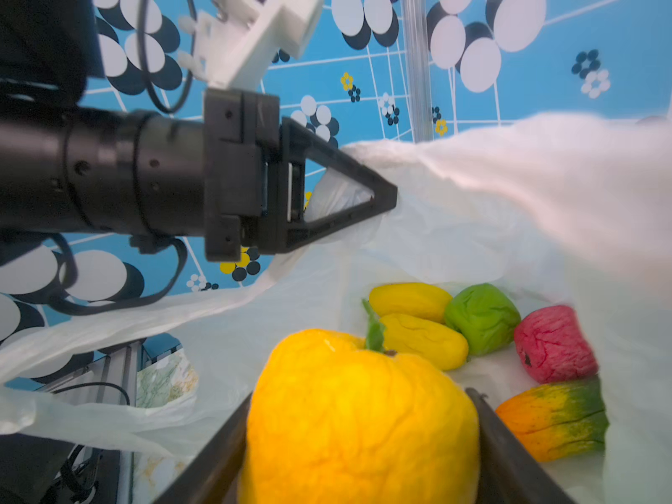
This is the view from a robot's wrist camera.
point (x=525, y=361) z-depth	0.264 metres
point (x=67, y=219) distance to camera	0.132 metres
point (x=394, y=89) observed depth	0.657 metres
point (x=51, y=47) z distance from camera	0.113 metres
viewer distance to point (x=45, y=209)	0.128 metres
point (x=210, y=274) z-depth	0.559 metres
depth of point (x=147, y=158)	0.125 metres
